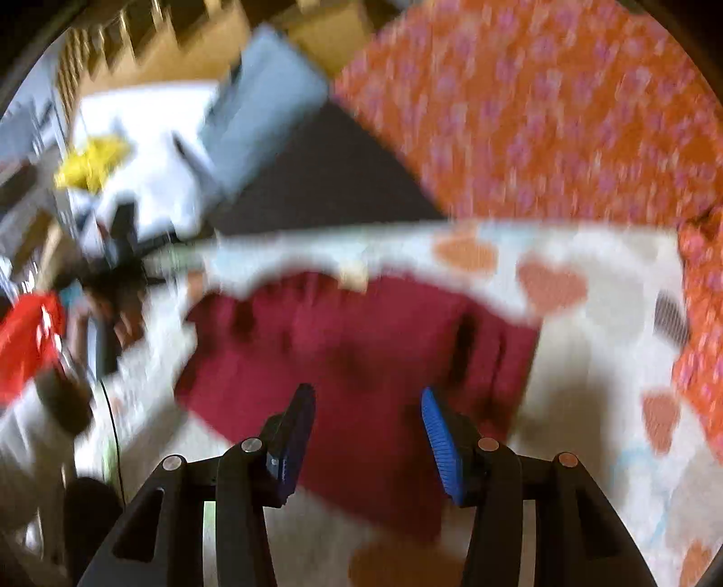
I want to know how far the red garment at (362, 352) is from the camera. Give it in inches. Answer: 10.5 inches
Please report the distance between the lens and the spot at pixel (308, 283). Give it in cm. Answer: 36.6 centimetres
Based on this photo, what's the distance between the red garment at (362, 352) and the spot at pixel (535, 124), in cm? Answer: 34.8 centimetres
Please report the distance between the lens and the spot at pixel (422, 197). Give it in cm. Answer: 38.8 centimetres
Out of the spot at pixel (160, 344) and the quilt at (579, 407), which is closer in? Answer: the quilt at (579, 407)
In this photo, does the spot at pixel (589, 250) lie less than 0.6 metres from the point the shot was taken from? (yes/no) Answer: yes
